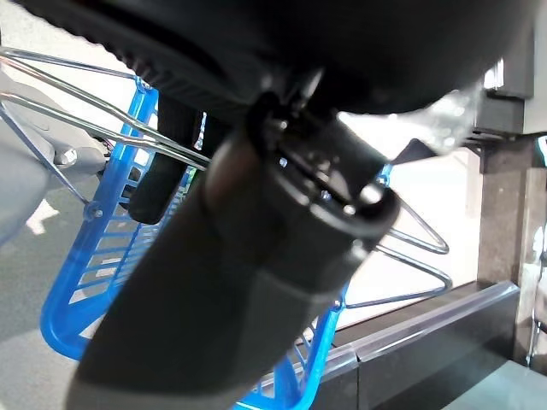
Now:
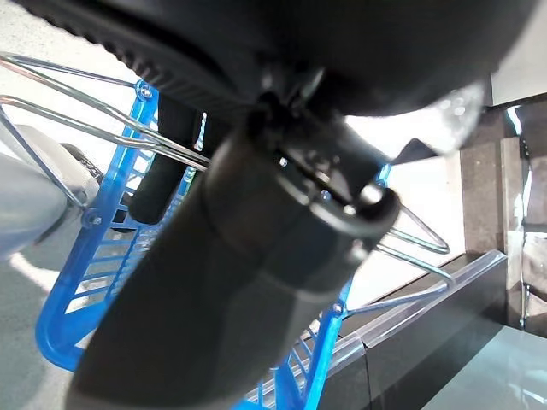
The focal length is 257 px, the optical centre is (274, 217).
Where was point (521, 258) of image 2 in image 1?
[535, 293]
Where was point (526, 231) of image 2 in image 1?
[543, 266]
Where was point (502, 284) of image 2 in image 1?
[512, 317]
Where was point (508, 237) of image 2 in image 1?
[523, 270]
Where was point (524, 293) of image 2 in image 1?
[534, 330]
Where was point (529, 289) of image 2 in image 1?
[540, 326]
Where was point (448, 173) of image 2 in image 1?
[468, 197]
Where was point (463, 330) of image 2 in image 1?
[464, 358]
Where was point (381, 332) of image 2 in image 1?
[376, 348]
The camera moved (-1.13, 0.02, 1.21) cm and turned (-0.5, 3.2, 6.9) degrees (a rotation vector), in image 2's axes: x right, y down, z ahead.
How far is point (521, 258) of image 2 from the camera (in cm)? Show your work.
Same point in image 1: (535, 293)
Lens distortion: small
With the camera's turn undone = (535, 293) rotated by (0.5, -3.2, -6.9) degrees = (513, 257)
Shift in x = 513 − 521 = -8 px, too small to triangulate
Depth ≈ 111.4 cm
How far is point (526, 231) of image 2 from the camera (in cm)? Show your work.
Same point in image 1: (543, 266)
Lens distortion: small
With the camera's turn undone = (543, 266) rotated by (0.5, -3.2, -6.9) degrees = (518, 231)
Shift in x = 518 − 526 = -8 px, too small to triangulate
Depth ≈ 109.8 cm
